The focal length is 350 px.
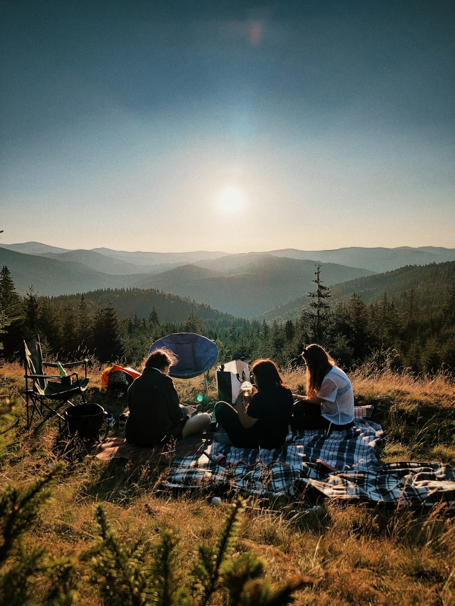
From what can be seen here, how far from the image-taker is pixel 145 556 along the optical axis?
65.7 inches

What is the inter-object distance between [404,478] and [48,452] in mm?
3334

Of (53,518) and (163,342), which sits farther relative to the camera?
(163,342)

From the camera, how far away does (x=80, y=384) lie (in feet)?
16.8

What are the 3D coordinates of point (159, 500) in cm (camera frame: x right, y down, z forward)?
(-55, 158, 282)

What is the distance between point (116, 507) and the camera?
262 cm

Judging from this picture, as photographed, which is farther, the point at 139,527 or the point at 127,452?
the point at 127,452

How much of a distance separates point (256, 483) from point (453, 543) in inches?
62.5

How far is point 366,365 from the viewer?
7258mm

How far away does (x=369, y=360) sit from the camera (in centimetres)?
2111

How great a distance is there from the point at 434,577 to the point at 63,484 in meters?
2.77

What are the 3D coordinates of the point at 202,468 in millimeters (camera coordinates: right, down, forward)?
(-262, 1747, 3727)

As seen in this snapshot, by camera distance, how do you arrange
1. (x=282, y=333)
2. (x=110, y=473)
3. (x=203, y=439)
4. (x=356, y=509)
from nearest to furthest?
(x=356, y=509) → (x=110, y=473) → (x=203, y=439) → (x=282, y=333)

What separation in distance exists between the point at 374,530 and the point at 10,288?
1155 inches

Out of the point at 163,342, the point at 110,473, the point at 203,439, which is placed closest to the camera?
the point at 110,473

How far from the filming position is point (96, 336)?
40.0 m

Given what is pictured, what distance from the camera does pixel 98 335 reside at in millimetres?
40031

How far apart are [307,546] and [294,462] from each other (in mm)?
1613

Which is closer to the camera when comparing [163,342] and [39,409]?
[39,409]

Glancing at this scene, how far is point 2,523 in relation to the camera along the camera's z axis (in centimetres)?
77

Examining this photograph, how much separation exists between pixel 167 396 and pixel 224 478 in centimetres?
129

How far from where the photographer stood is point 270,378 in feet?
13.1

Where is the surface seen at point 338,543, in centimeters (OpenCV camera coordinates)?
(69, 151, 221)
